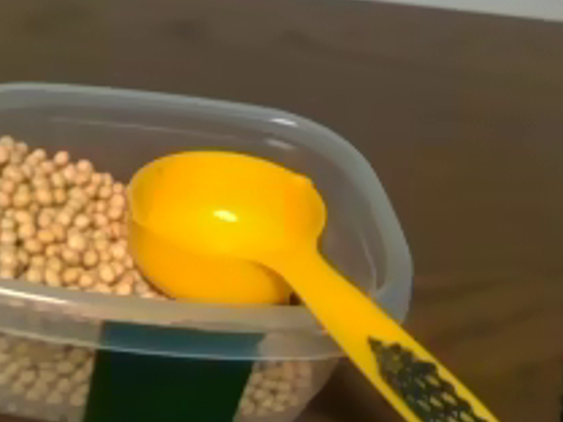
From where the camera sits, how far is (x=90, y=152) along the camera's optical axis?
0.325 meters

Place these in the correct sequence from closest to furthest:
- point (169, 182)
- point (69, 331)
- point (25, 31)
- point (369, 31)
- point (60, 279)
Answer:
point (69, 331) → point (60, 279) → point (169, 182) → point (25, 31) → point (369, 31)

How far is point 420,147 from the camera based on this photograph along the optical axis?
0.495m

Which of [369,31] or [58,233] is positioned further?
[369,31]

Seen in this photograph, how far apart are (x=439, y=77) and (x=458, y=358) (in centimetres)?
24.9

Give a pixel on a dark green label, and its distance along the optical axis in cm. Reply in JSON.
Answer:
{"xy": [161, 393], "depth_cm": 27.5}

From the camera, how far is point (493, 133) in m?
0.525

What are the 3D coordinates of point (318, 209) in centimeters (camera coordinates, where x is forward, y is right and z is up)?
(29.4, 1.1, 0.1)

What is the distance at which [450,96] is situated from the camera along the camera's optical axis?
55.5 centimetres

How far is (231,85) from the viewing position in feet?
1.646

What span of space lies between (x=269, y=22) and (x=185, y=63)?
9.3 cm

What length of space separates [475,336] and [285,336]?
0.150m

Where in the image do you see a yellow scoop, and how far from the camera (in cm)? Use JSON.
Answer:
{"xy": [312, 301], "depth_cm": 25.6}

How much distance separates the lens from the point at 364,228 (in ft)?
0.983

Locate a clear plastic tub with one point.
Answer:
(109, 101)

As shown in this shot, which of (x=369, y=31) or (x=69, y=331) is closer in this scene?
(x=69, y=331)

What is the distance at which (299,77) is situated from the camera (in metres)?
0.530

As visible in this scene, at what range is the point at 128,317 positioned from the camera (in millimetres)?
242

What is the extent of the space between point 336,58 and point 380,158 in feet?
0.359

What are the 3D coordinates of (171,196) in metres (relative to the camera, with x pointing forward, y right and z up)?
(0.305, -0.038, 0.005)
